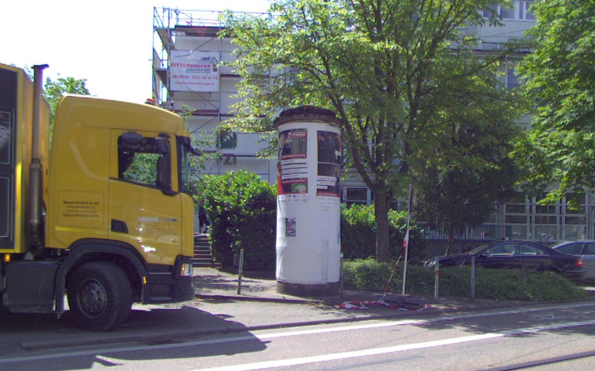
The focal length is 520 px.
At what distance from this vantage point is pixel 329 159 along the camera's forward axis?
12.3 metres

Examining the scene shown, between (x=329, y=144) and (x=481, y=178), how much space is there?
10.5m

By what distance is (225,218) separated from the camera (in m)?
18.2

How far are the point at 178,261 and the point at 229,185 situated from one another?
31.1 feet

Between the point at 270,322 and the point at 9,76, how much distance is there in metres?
5.32

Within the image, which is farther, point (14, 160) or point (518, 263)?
point (518, 263)

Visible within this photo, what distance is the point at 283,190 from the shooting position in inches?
477

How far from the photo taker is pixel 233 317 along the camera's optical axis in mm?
8901

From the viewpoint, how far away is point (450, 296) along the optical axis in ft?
39.6

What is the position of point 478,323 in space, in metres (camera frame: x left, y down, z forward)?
(-3.04, 2.23, 8.70)

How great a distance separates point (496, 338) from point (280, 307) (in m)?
4.19

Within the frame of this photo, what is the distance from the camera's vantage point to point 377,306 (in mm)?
10540

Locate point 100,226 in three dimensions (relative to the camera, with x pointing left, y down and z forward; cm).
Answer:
(300, 60, 788)

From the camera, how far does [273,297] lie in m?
11.3

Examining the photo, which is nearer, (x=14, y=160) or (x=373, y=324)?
(x=14, y=160)

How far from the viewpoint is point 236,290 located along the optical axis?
1193 centimetres

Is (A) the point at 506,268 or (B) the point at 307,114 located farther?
(A) the point at 506,268

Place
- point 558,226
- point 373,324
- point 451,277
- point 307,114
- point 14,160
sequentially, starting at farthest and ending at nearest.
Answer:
point 558,226 → point 451,277 → point 307,114 → point 373,324 → point 14,160

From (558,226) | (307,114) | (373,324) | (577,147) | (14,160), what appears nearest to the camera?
(14,160)

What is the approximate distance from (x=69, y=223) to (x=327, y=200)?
6.01 m

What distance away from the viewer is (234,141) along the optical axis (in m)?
27.8

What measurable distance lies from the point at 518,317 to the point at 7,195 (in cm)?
867

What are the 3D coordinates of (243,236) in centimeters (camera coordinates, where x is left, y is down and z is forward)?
(174, 159, 1673)
